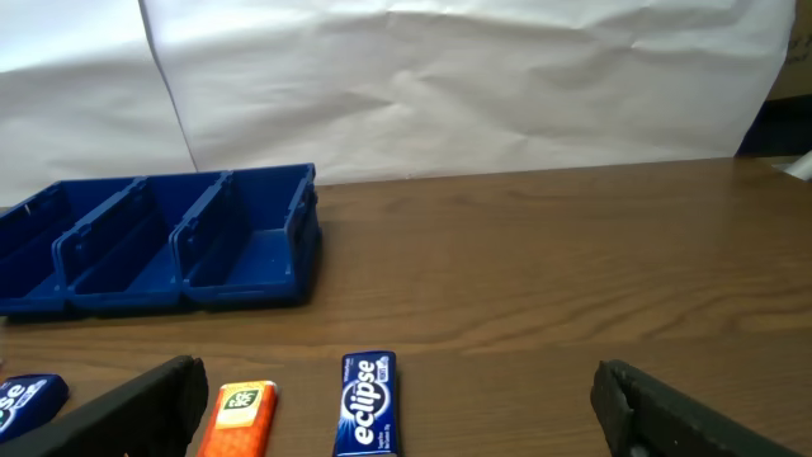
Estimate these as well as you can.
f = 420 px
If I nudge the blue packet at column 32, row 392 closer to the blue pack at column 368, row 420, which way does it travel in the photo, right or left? right
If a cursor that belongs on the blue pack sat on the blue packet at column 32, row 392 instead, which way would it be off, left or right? left
